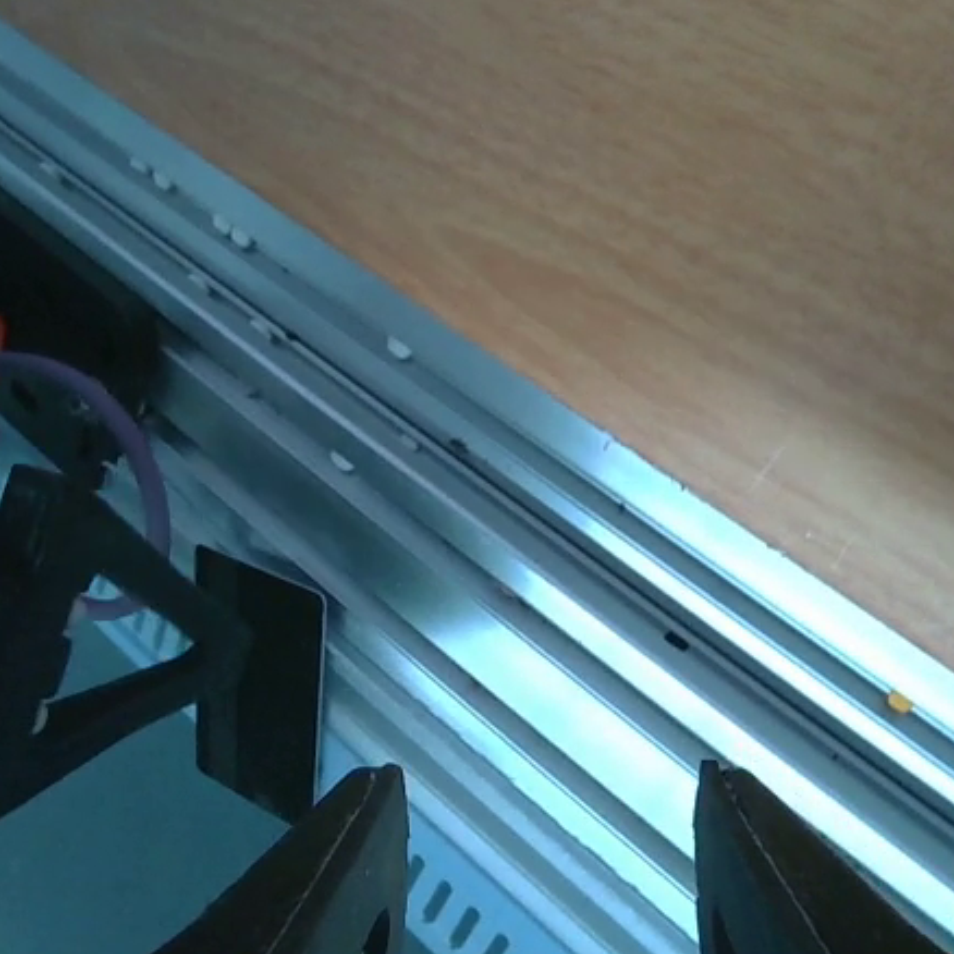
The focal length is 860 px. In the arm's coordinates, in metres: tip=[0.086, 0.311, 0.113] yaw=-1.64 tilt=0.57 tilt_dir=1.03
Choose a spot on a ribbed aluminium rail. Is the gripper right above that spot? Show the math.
Ribbed aluminium rail: pixel (573, 626)
Where the gripper would land: (796, 577)
Gap right in the picture ≈ -0.054 m
Gap up in the picture ≈ -0.021 m
Picture right, in the arm's axes = (cos(yaw), sin(yaw)) = (cos(-1.64), sin(-1.64)) = (-0.069, -0.998)
Picture up, in the arm's axes = (-sin(yaw), cos(yaw)) = (0.998, -0.069)
Move = gap right × picture right + gap up × picture up = -0.054 × (-0.069, -0.998) + (-0.021) × (0.998, -0.069) = (-0.017, 0.055) m
New position = tip + move = (0.086, 0.311) + (-0.017, 0.055) = (0.069, 0.366) m
Length of the move = √((-0.017)² + 0.055²) = 0.058 m
Lined up (within 0.02 m)? 0.058 ≥ 0.02, so no
